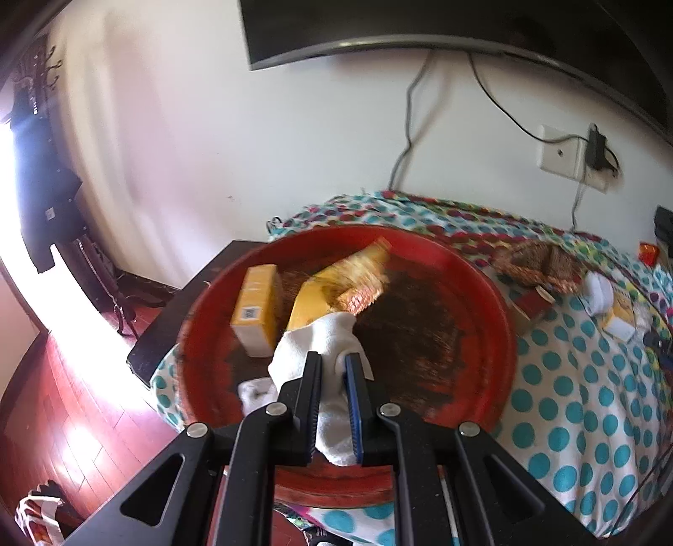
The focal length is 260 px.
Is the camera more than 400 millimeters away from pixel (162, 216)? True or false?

true

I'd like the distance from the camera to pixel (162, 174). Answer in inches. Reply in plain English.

The camera is separated from pixel (162, 174) by 27.4 inches.

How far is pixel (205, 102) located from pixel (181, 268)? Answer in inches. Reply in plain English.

Measured in 3D, the distance from pixel (205, 102) to pixel (181, 268) is 31.1 inches.

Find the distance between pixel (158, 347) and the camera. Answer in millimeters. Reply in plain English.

The distance between the lens and pixel (158, 347) is 456 millimeters.

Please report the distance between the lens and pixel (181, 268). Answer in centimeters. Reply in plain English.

The camera sees pixel (181, 268) at a depth of 105.5 centimeters.

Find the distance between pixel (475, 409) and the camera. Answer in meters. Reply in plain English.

The camera is separated from pixel (475, 409) by 0.175 meters.

